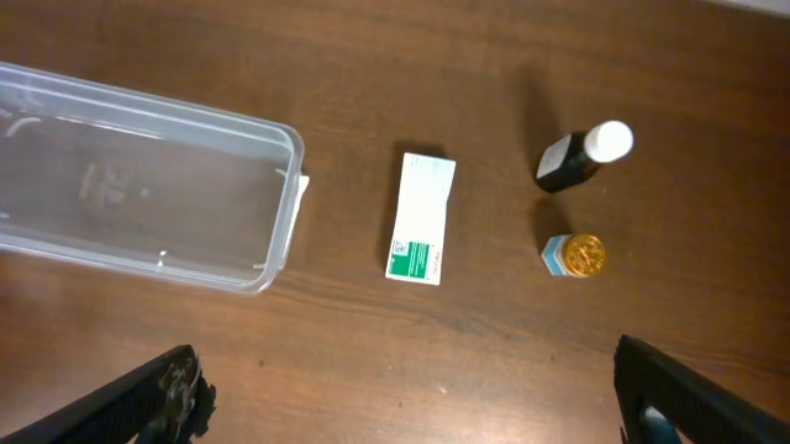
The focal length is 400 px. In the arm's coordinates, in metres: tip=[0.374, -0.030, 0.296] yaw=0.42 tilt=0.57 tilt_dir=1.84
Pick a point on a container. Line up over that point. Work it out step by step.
Container: pixel (149, 179)
Going straight down, the gripper lands at: (362, 296)
Error right in the image ≈ -0.213 m
Error up in the image ≈ 0.112 m
Image right, in the arm's axes = (cos(yaw), sin(yaw)) = (cos(0.42), sin(0.42)) = (0.913, 0.408)
Image up, in the arm's axes = (-sin(yaw), cos(yaw)) = (-0.408, 0.913)
Move = error right * image right + error up * image up = -0.213 * (0.913, 0.408) + 0.112 * (-0.408, 0.913) = (-0.240, 0.015) m
New position = tip + move = (0.374, -0.030) + (-0.240, 0.015) = (0.134, -0.015) m
Length of the move = sqrt((-0.240)^2 + 0.015^2) = 0.240 m
Lined up before moving (within 0.02 m)? 0.240 >= 0.02, so no
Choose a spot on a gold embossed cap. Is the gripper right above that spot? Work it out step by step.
Gold embossed cap: pixel (583, 252)
Going straight down, the gripper lands at: (362, 296)
Error right in the image ≈ 0.200 m
Error up in the image ≈ 0.043 m
Image right, in the arm's axes = (cos(yaw), sin(yaw)) = (cos(0.42), sin(0.42)) = (0.913, 0.408)
Image up, in the arm's axes = (-sin(yaw), cos(yaw)) = (-0.408, 0.913)
Move = error right * image right + error up * image up = 0.200 * (0.913, 0.408) + 0.043 * (-0.408, 0.913) = (0.165, 0.121) m
New position = tip + move = (0.374, -0.030) + (0.165, 0.121) = (0.539, 0.091) m
Length of the move = sqrt(0.165^2 + 0.121^2) = 0.205 m
Lined up (within 0.02 m)? 0.205 >= 0.02, so no
